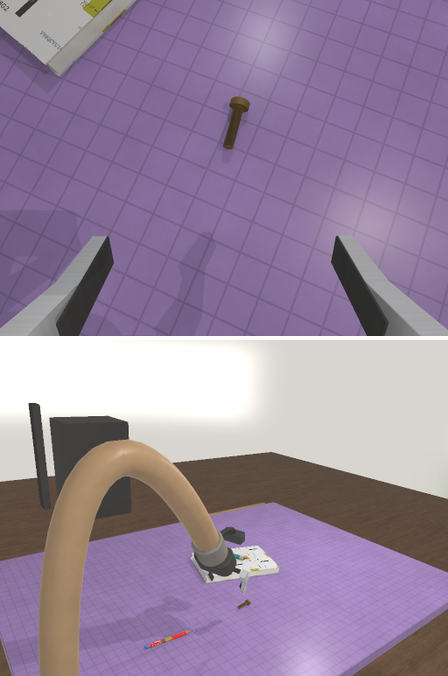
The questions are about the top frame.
* **point-to-point distance the bolt located at (235, 120)–point (19, 133) (millimeters):** 173
* **depth of the bolt located at (235, 120) (millimeters):** 219
* **distance from camera to point (431, 68) (millimeters):** 234
* **point (286, 331) or point (210, 75) farther away:** point (210, 75)
* **foreground pick, point (214, 245) vs point (375, 10):** point (214, 245)
* **point (19, 133) camera depth (millimeters):** 233
